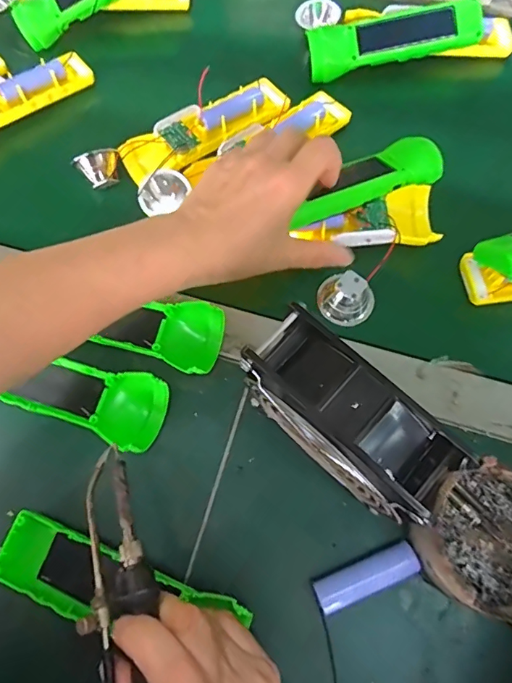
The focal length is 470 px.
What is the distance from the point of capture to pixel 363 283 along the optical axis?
359 mm

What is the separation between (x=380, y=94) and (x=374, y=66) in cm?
3.2

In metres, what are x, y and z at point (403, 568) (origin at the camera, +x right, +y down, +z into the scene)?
(0.090, 0.138, 0.301)

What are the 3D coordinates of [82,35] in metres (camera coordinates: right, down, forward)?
(-0.194, -0.343, 0.499)

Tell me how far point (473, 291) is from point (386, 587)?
0.720 ft

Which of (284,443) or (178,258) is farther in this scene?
(284,443)

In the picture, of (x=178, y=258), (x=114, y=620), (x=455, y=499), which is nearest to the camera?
(x=114, y=620)

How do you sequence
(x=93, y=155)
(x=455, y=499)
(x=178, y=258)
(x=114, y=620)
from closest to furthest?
(x=114, y=620)
(x=178, y=258)
(x=455, y=499)
(x=93, y=155)

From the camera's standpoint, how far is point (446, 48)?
439 mm

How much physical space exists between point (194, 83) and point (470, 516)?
53.3 centimetres

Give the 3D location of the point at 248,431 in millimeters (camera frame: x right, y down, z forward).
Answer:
(-6, 64, 344)

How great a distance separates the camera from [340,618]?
12.09 inches

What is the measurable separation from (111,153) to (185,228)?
0.567ft

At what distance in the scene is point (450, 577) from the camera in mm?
265

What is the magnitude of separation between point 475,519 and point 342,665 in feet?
0.39

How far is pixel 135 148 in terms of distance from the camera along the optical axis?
1.346ft

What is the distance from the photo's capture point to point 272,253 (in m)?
0.31

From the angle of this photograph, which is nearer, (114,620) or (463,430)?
(114,620)

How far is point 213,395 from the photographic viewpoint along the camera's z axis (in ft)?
1.16

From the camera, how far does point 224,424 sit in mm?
347

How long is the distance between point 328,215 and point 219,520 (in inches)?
9.18

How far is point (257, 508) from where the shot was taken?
33.3 centimetres
